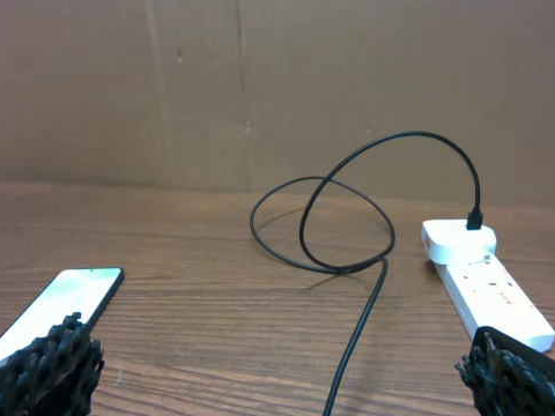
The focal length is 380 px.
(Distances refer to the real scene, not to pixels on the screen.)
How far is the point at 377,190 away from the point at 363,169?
4.3 centimetres

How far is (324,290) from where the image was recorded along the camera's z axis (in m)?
0.403

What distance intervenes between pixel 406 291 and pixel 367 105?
0.293 m

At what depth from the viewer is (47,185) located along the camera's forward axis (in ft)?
2.353

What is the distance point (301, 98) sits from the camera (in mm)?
575

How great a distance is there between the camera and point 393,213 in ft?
1.849

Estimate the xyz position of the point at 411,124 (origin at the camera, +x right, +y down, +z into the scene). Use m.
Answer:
(0.202, -0.126, 0.558)

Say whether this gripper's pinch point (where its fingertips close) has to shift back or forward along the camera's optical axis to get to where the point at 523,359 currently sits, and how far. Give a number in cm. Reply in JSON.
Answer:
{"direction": "back", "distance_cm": 2.1}

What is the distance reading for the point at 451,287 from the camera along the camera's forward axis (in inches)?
14.85

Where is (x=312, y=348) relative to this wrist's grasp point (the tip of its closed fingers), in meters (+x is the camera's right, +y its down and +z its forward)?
(0.029, 0.090, 0.237)

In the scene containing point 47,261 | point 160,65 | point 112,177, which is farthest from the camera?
point 112,177

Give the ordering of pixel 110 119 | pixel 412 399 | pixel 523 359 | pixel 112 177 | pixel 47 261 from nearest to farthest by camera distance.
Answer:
1. pixel 523 359
2. pixel 412 399
3. pixel 47 261
4. pixel 110 119
5. pixel 112 177

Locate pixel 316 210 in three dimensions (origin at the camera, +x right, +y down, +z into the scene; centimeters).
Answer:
(6.0, 0.4, 57.7)

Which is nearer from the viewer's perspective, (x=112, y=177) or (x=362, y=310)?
(x=362, y=310)

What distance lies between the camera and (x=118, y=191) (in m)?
0.681

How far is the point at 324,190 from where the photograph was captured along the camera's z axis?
625 mm

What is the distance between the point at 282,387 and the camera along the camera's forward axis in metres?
0.296

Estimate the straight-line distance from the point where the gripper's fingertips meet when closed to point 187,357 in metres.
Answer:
0.264

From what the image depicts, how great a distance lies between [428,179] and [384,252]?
19.4cm

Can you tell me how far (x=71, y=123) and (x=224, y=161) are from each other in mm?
289

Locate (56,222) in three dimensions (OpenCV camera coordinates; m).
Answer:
(-0.336, 0.022, 0.578)

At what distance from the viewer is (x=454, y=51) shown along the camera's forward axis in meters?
0.505

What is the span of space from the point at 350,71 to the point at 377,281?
310 mm

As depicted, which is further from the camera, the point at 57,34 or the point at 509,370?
the point at 57,34

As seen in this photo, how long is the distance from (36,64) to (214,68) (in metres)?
0.318

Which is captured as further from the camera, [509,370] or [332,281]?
[332,281]

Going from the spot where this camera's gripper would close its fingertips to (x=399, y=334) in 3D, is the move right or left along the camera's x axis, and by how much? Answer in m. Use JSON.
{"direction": "right", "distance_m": 0.109}
